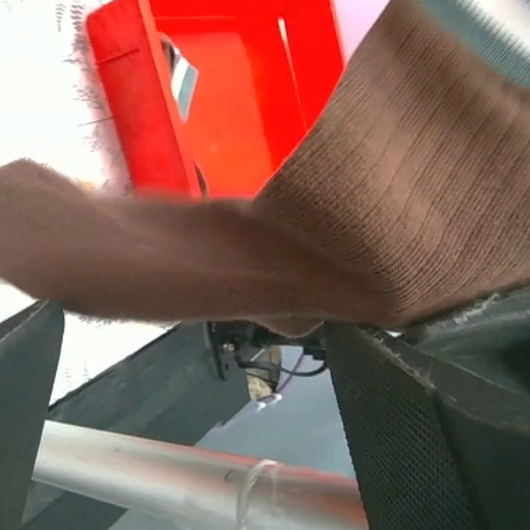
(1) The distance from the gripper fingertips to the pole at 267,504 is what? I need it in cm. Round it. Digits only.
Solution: 5
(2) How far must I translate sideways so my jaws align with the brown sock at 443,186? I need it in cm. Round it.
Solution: right by 6
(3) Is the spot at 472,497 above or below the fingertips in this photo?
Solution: below
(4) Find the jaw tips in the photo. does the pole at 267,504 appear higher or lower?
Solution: lower
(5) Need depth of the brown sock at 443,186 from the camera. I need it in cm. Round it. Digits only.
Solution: 12
